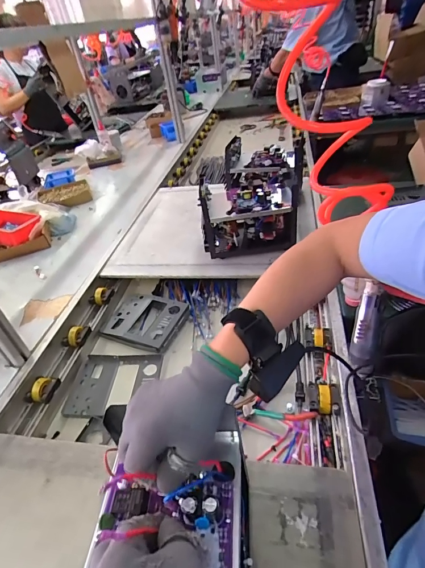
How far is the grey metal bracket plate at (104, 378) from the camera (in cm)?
74.4
